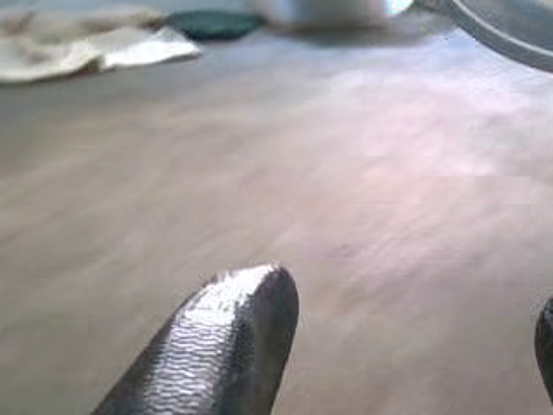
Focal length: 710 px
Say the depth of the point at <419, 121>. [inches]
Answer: Its depth is about 13.1 inches.
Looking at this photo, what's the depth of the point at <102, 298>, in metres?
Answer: 0.198 metres or so.
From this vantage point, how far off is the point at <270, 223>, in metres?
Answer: Roughly 0.234 metres from the viewpoint.
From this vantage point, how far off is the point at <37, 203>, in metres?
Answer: I'd estimate 0.276 metres.
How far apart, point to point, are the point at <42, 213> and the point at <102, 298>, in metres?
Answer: 0.079 metres
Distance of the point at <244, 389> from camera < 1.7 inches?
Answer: no
